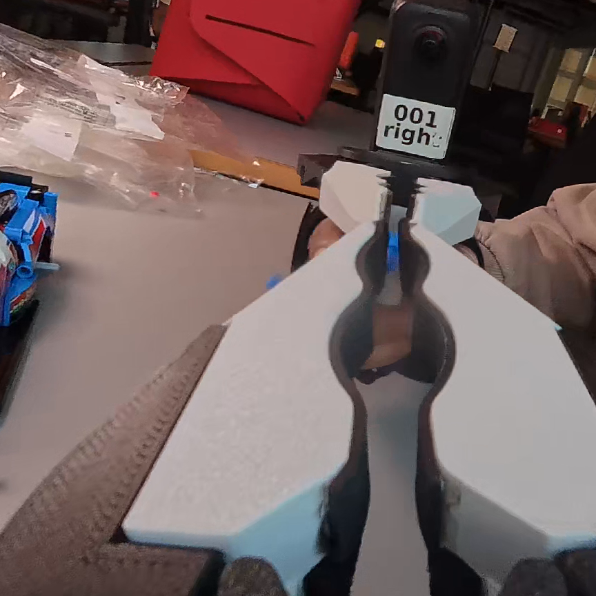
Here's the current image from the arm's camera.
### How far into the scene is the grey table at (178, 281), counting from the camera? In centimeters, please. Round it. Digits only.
42

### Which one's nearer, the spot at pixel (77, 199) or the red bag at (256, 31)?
spot at pixel (77, 199)

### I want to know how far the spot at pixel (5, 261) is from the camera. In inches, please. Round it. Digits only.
12

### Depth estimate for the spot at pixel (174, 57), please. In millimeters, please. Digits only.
1020

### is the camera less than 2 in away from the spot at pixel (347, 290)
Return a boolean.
False

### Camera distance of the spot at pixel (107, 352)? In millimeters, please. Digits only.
325

